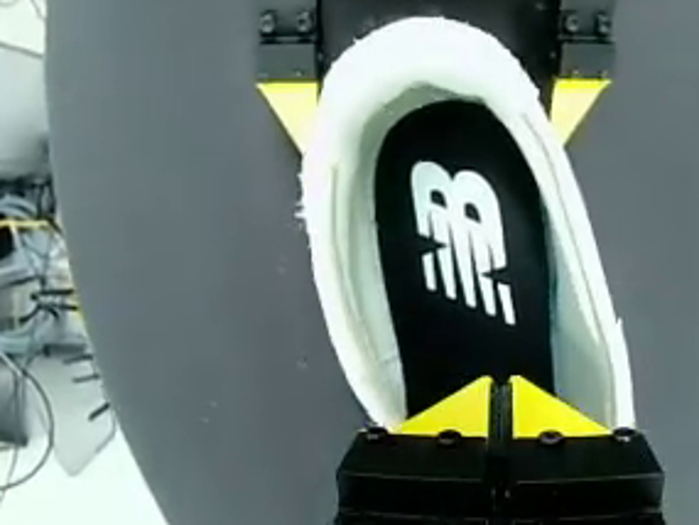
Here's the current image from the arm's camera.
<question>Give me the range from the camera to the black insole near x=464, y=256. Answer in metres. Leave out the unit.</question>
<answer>0.175</answer>
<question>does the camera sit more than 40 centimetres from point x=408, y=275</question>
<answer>no</answer>
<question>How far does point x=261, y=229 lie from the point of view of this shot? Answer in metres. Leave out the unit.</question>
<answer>0.226</answer>
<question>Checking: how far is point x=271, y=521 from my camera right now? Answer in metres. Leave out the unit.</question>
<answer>0.255</answer>
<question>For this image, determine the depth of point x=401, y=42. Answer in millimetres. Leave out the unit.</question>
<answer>99</answer>
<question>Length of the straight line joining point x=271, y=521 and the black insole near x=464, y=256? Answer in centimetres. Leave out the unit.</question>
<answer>18.4</answer>
